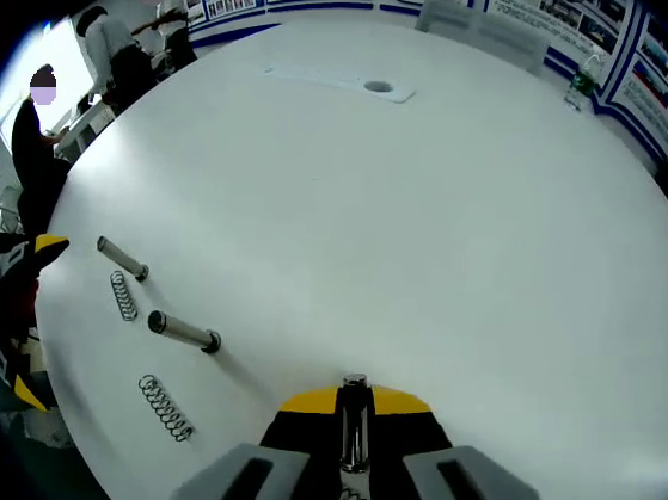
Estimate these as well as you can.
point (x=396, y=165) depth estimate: 21.4 centimetres
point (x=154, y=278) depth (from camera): 17.6 centimetres
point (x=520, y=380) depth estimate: 11.9 centimetres
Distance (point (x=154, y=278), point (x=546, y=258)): 33.7 centimetres
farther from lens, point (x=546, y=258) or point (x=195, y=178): Point (x=195, y=178)
